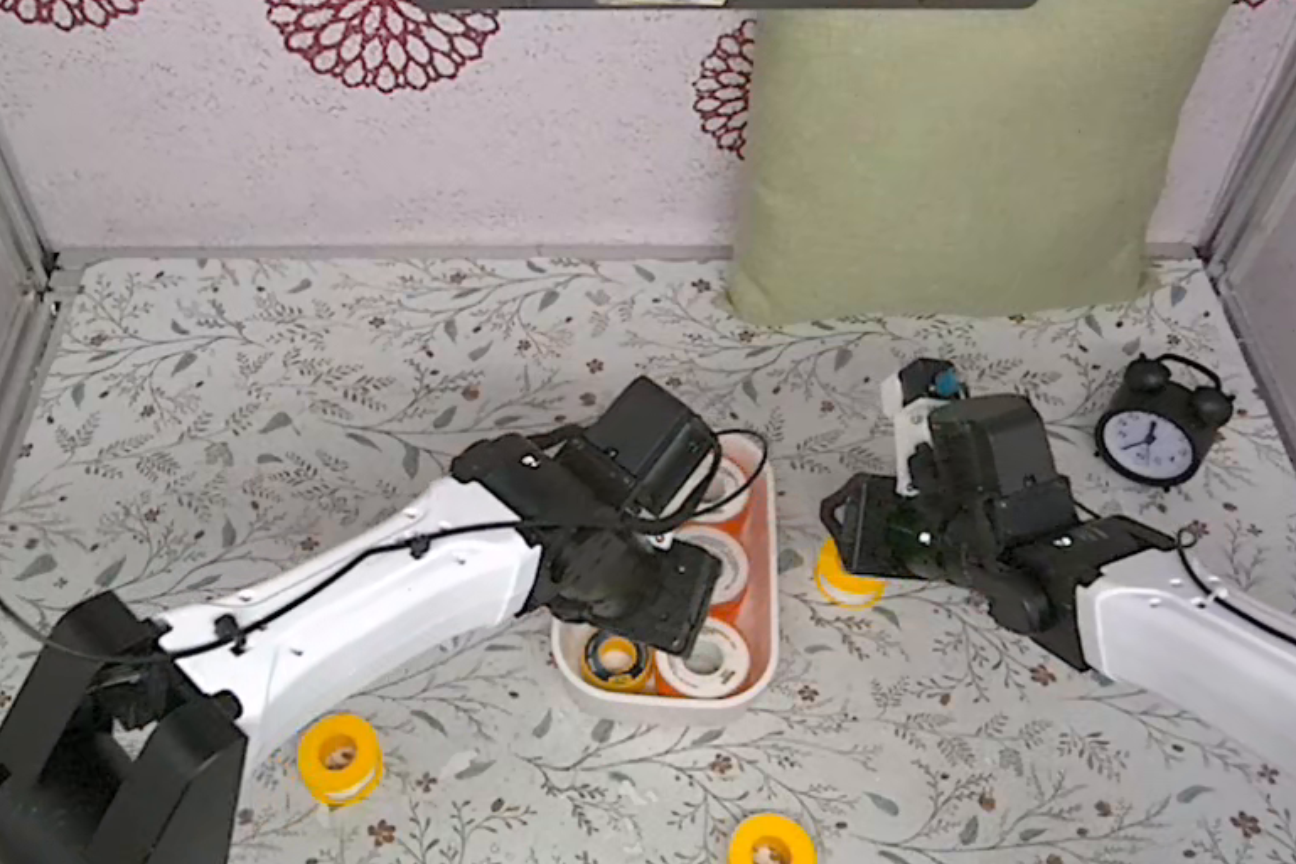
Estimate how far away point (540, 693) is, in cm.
94.9
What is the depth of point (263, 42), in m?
1.105
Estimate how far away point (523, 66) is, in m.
1.131
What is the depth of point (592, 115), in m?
1.177
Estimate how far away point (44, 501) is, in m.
1.062
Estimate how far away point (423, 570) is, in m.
0.558
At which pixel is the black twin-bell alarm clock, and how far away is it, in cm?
(1167, 410), 102.1 cm
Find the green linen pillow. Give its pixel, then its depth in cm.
(895, 159), 103.5 cm
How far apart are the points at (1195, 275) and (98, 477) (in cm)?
104.9
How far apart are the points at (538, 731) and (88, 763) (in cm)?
47.6
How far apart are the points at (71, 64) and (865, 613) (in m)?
0.827
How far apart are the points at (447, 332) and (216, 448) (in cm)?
23.5
